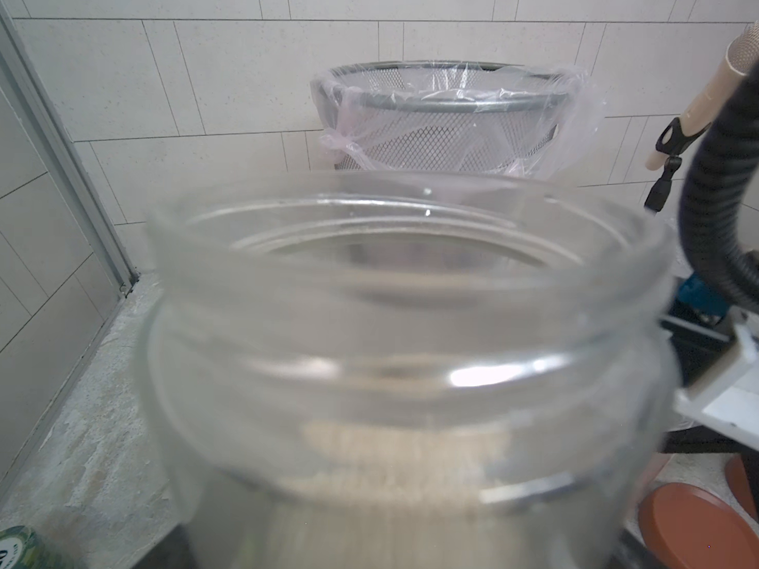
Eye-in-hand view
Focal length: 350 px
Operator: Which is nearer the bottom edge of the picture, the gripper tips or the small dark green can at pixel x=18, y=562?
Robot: The small dark green can at pixel x=18, y=562.
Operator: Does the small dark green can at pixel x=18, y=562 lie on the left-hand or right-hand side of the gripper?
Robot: Left.
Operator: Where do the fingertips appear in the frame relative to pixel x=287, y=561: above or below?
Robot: Above.
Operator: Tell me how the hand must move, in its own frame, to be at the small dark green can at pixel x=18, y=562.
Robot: 243 mm left / 152 mm down / 63 mm forward.
